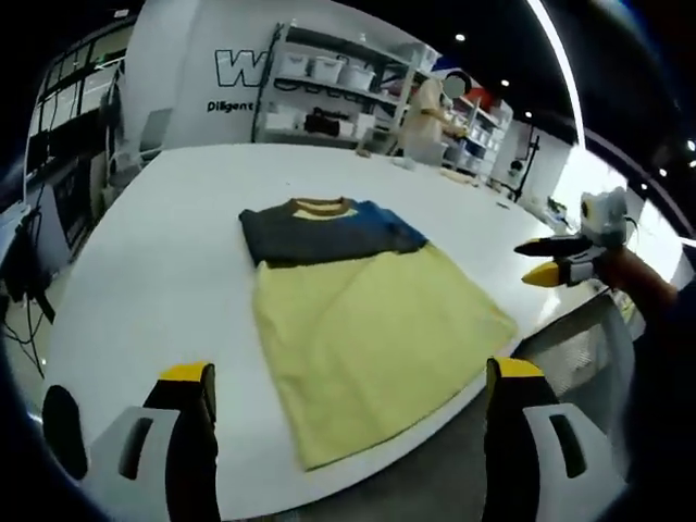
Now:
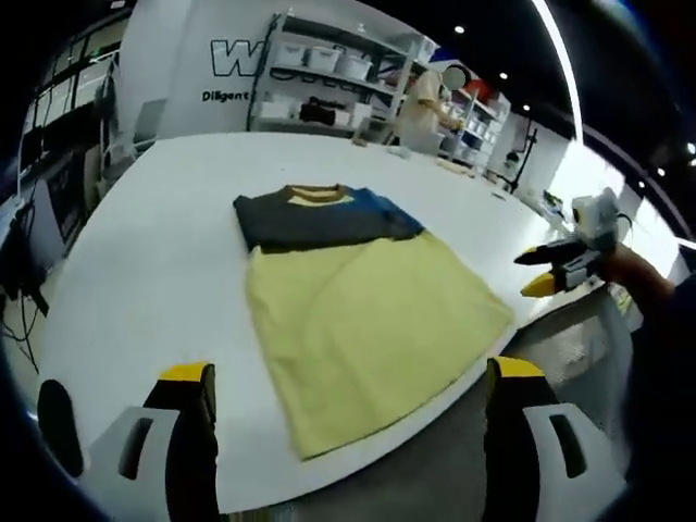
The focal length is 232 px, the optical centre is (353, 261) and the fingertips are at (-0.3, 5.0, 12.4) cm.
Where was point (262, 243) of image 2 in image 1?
[268, 258]
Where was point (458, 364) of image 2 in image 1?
[461, 377]
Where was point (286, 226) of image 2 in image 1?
[292, 241]
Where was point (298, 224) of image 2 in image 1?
[304, 239]
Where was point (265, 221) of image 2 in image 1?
[271, 235]
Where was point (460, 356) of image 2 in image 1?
[463, 368]
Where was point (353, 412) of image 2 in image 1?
[357, 425]
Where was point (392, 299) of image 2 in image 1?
[396, 314]
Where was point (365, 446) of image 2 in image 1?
[370, 456]
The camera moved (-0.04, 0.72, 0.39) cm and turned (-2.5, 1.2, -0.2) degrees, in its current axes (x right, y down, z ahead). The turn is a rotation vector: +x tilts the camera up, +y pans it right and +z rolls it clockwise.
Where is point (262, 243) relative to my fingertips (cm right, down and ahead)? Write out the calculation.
Same point in image 1: (268, 258)
Lens distortion: small
Corrected for the turn = (268, 258) rotated by (2.5, -1.2, 0.2) degrees = (262, 247)
Disparity in y = 247 - 243 = 4 px, too small to triangulate
Estimated depth ≈ 28.2 cm
Right of the camera ≈ -11.7 cm
Down from the camera ≈ -2.3 cm
Offset = (right, down, depth) - fingertips = (-11.7, -2.3, 28.2) - (-0.3, 5.0, 12.4) = (-11.4, -7.3, 15.8) cm
Would the fingertips close on that exact spot? no
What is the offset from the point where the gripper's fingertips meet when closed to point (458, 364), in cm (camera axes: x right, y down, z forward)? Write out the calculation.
Same point in image 1: (461, 377)
Lens distortion: too large to triangulate
Estimated depth ≈ 22.3 cm
Right of the camera ≈ 11.9 cm
Down from the camera ≈ 11.7 cm
Offset = (right, down, depth) - fingertips = (11.9, 11.7, 22.3) - (-0.3, 5.0, 12.4) = (12.2, 6.7, 9.9) cm
Would the fingertips close on that exact spot? no
